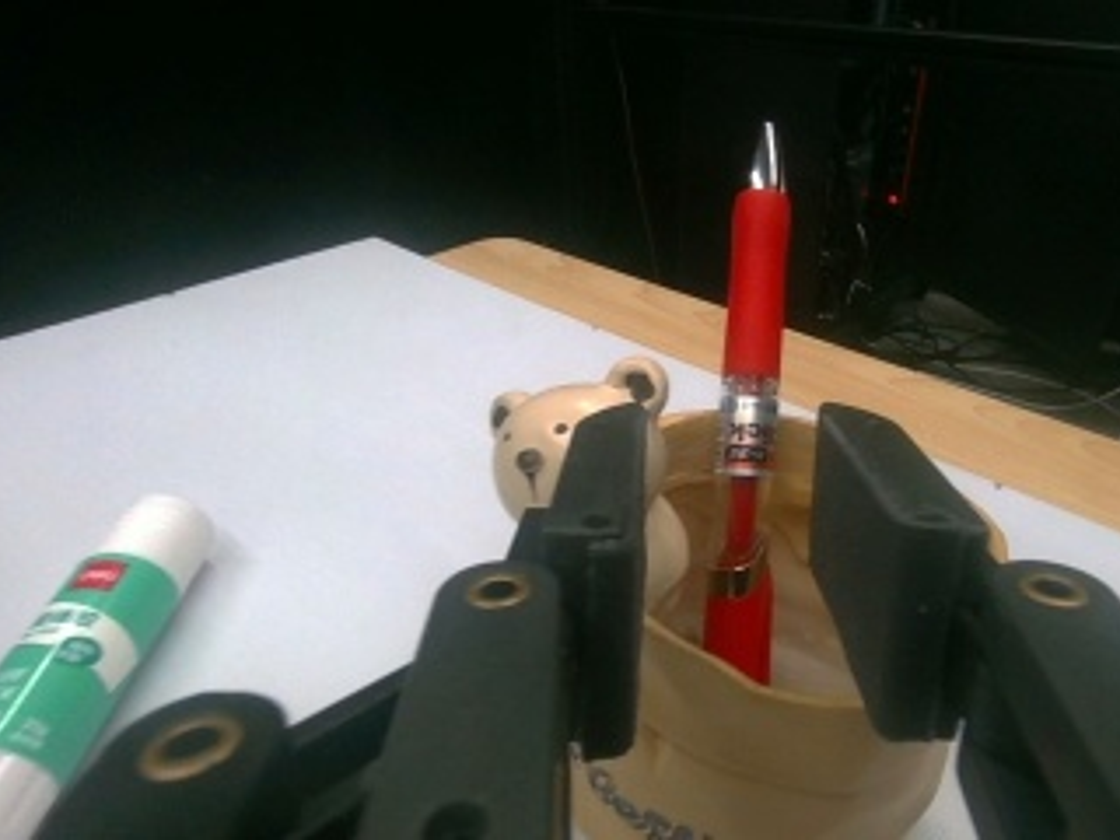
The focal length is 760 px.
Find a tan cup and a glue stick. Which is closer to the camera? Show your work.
Tan cup: at (761, 761), depth: about 10.8 cm
Glue stick: at (8, 750), depth: about 15.2 cm
Comparison: 10.8 < 15.2
Closer to the camera: tan cup
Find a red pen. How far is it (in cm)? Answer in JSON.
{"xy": [740, 586], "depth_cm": 13.7}
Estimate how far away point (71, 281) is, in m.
0.934
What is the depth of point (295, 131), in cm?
106.8
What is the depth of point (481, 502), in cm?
26.0
